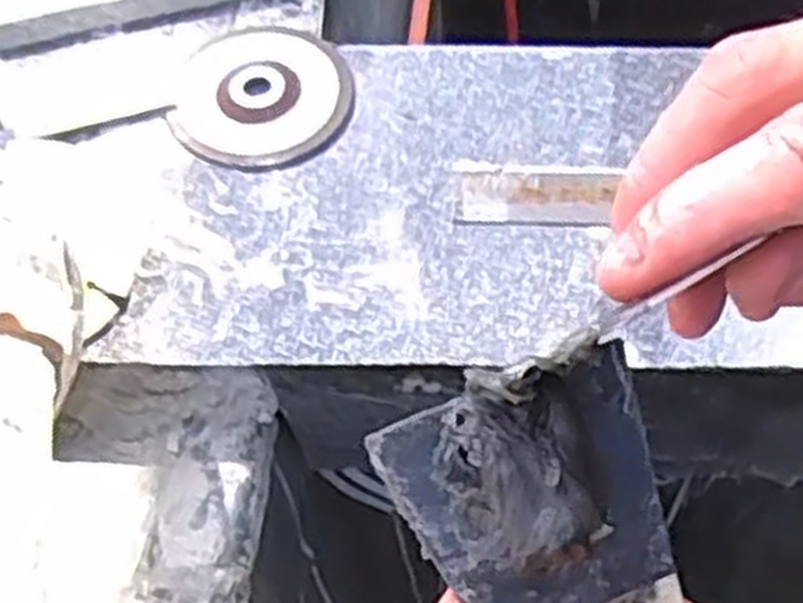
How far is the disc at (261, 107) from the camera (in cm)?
57.2
